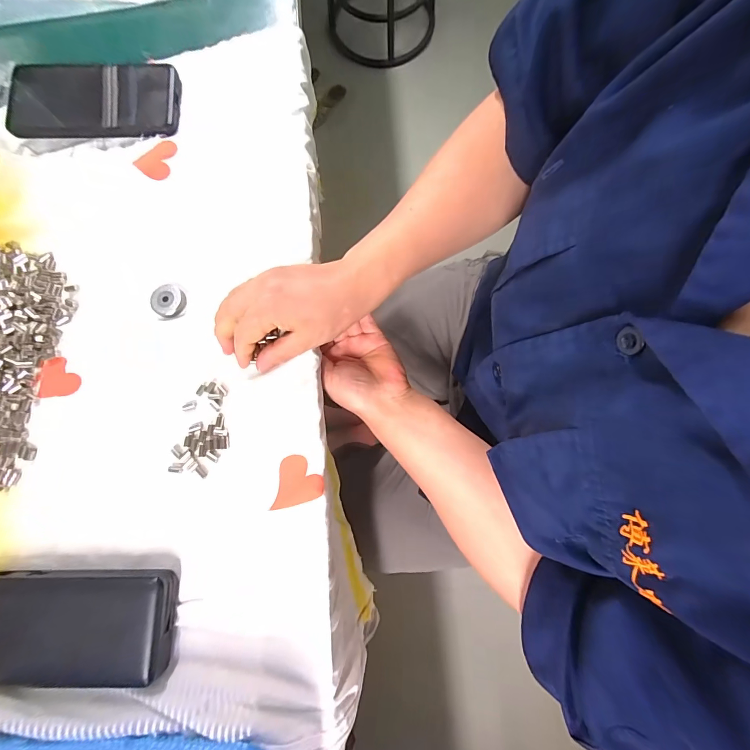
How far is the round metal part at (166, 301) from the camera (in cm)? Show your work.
Edge pixels: (149, 301), (187, 301)
Real size across the line of sight ≈ 3.4 cm
Size in the image = 187 - 149 = 38 px
Focal length ≈ 360 px
Distance = focal length * real size / size in the image = 360 * 3.4 / 38 = 32.2 cm
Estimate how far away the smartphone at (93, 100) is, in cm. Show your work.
Edge pixels: (7, 103), (180, 100)
Real size across the line of sight ≈ 17.2 cm
Size in the image = sqrt((180 - 7)^2 + (103 - 100)^2) = 173 px
Distance = focal length * real size / size in the image = 360 * 17.2 / 173 = 35.8 cm
